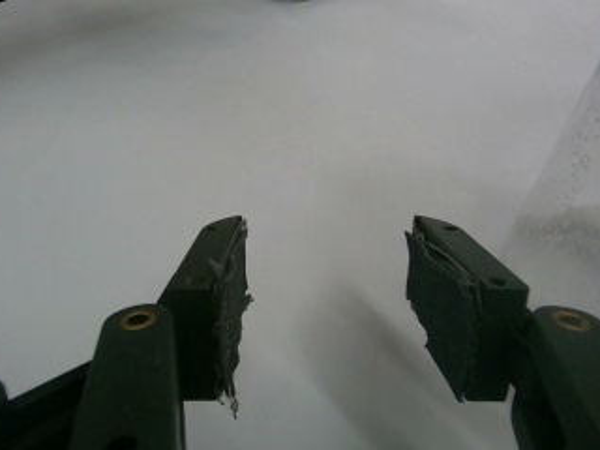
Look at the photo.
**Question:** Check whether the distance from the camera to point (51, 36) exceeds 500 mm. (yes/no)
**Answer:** no

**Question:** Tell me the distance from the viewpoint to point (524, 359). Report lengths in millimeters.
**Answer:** 67

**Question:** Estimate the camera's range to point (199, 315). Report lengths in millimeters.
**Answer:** 71

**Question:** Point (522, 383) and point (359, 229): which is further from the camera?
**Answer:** point (359, 229)

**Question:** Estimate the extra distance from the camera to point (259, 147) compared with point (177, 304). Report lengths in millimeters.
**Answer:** 117

